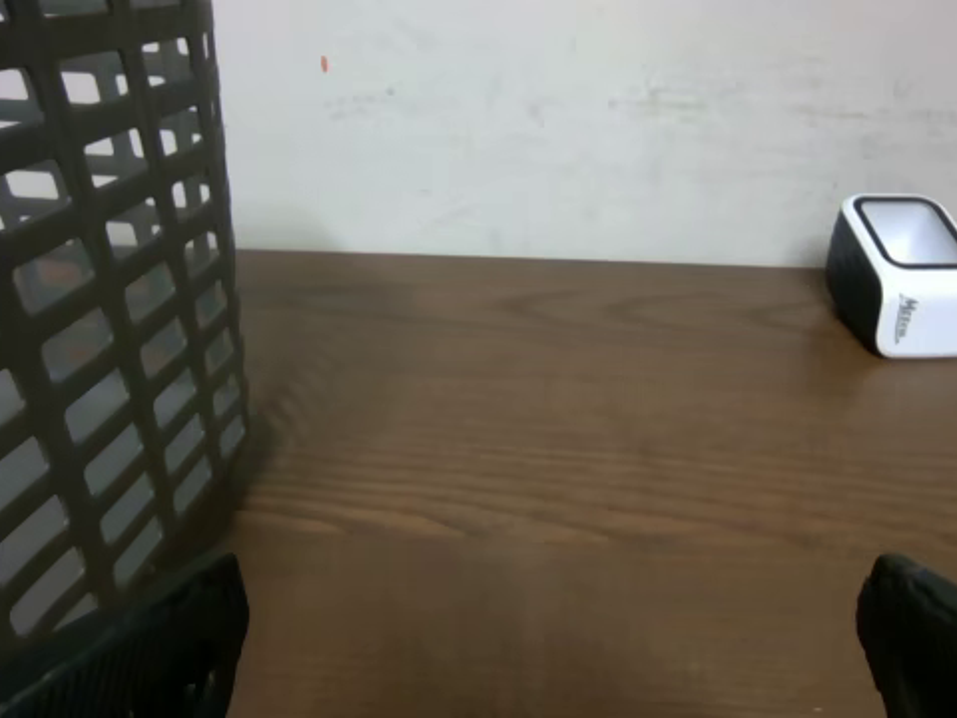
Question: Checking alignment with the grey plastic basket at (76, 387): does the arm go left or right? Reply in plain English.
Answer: Horizontally, the grey plastic basket is offset from the gripper to the left.

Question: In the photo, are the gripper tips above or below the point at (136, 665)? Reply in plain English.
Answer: The gripper tips appear above the point at (136, 665) in the photo.

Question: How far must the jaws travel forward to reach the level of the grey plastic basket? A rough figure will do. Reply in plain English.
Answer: Moving straight along its axis, the tool tip reaches the level of the grey plastic basket after 4 inches.

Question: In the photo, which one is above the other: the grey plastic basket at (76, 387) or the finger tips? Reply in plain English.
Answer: The grey plastic basket at (76, 387) appears above the finger tips in the photo.

